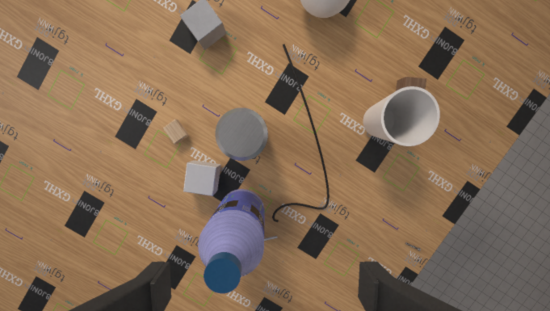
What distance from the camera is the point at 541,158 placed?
1273mm

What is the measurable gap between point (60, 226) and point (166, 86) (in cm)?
26.6

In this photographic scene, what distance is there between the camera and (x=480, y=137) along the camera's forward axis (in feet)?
1.406

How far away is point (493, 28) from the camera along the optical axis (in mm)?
418

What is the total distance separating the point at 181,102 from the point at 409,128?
314 mm

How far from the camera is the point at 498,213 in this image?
128.4 cm

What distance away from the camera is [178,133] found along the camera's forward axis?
1.298ft

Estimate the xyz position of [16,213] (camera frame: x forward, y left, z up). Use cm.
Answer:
(41.1, 38.9, -8.8)

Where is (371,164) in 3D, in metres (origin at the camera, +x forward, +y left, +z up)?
(0.425, -0.141, -0.014)

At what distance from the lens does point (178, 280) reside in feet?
1.402

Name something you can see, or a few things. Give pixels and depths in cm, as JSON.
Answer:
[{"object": "can", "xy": [241, 134], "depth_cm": 28.2}, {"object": "cup", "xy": [404, 117], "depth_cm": 39.5}, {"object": "bottle", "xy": [233, 241], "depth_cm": 25.5}, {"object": "block", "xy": [202, 178], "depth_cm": 37.8}, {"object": "cube", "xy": [203, 23], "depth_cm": 36.6}]

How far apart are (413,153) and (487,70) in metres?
0.154

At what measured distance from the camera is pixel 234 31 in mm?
405

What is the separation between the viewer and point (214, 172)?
0.378m

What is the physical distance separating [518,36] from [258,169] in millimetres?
413
